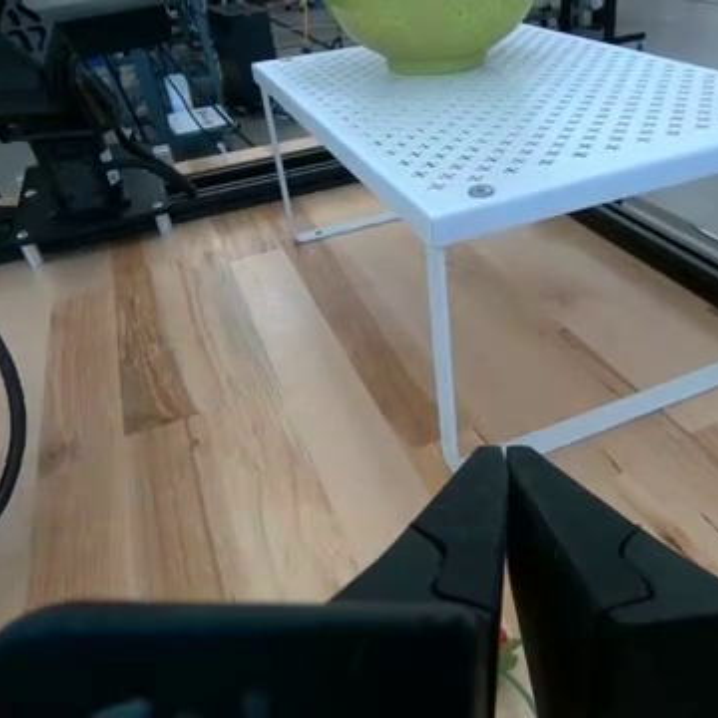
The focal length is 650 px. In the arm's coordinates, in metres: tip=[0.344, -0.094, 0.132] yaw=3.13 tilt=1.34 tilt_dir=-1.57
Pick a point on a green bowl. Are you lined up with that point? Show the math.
Green bowl: at (435, 36)
Where the gripper would land if lowered vertically: below the picture
Error right in the picture: about -0.014 m
Error up in the picture: about 0.329 m
Picture right, in the arm's axes = (cos(yaw), sin(yaw)) = (cos(3.13), sin(3.13)) = (-1.000, 0.012)
Picture up, in the arm's axes = (-sin(yaw), cos(yaw)) = (-0.012, -1.000)
Move = error right * picture right + error up * picture up = -0.014 * (-1.000, 0.012) + 0.329 * (-0.012, -1.000) = (0.010, -0.329) m
Goal = tip + move = (0.344, -0.094) + (0.010, -0.329) = (0.354, -0.423) m
Length of the move = sqrt(0.010^2 + (-0.329)^2) = 0.329 m
Lined up (within 0.02 m)? 0.329 >= 0.02, so no
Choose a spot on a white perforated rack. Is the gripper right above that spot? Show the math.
White perforated rack: at (587, 122)
Where the gripper would land if lowered vertically: below the picture
Error right in the picture: about 0.055 m
Error up in the picture: about 0.230 m
Picture right, in the arm's axes = (cos(yaw), sin(yaw)) = (cos(3.13), sin(3.13)) = (-1.000, 0.012)
Picture up, in the arm's axes = (-sin(yaw), cos(yaw)) = (-0.012, -1.000)
Move = error right * picture right + error up * picture up = 0.055 * (-1.000, 0.012) + 0.230 * (-0.012, -1.000) = (-0.058, -0.229) m
Goal = tip + move = (0.344, -0.094) + (-0.058, -0.229) = (0.286, -0.323) m
Length of the move = sqrt((-0.058)^2 + (-0.229)^2) = 0.236 m
Lined up (within 0.02 m)? 0.236 >= 0.02, so no
